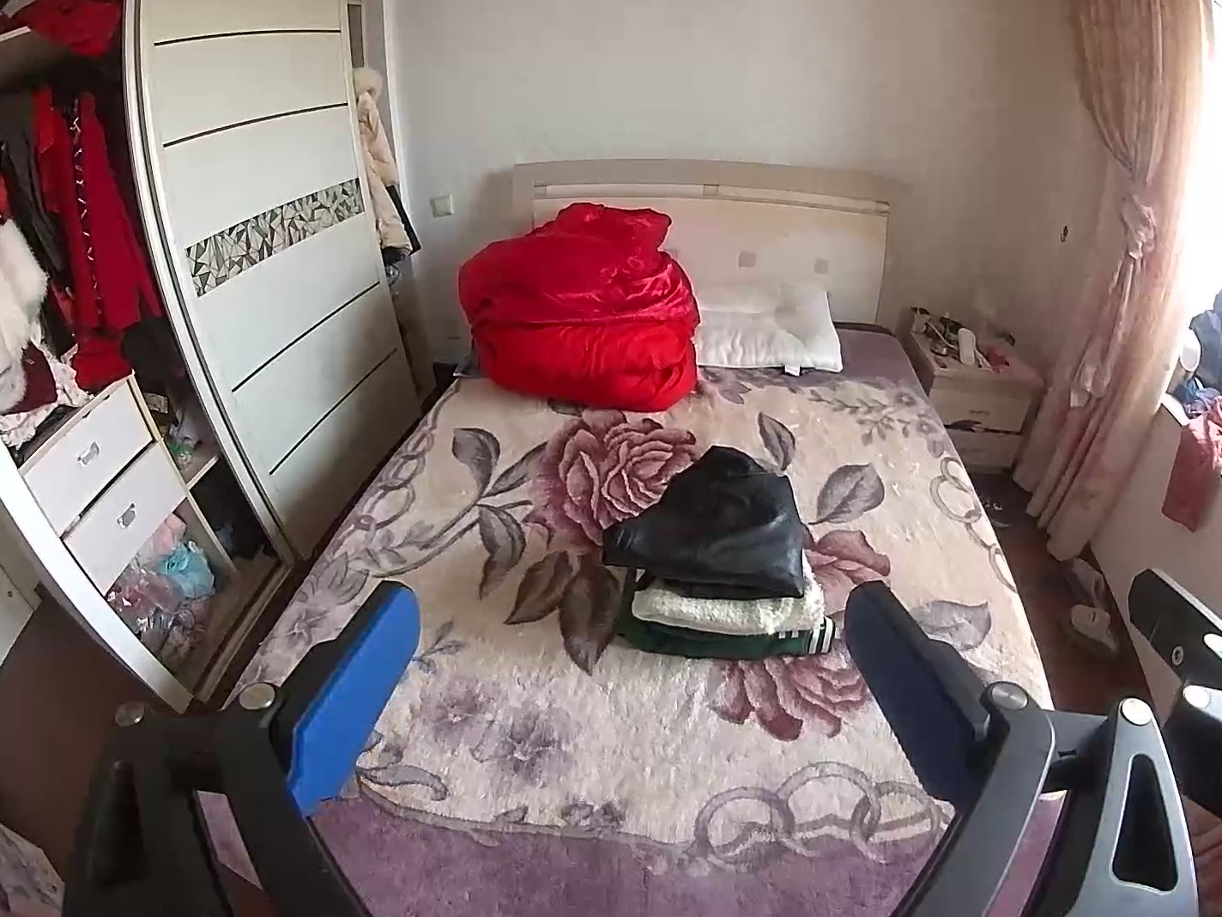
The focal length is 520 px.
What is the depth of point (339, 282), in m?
1.470
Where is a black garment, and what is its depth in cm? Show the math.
Position in the image: (727, 531)
Edge pixels: (619, 522), (801, 522)
Span in pixels = 801 - 619 = 182 px
Real span: about 26.1 cm
Distance from the camera = focal length * real span / span in pixels = 520 * 26.1 / 182 = 74.6 cm
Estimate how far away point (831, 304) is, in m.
1.650
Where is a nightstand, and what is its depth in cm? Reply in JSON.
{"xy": [984, 408], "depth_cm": 144.7}
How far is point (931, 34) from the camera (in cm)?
115.3
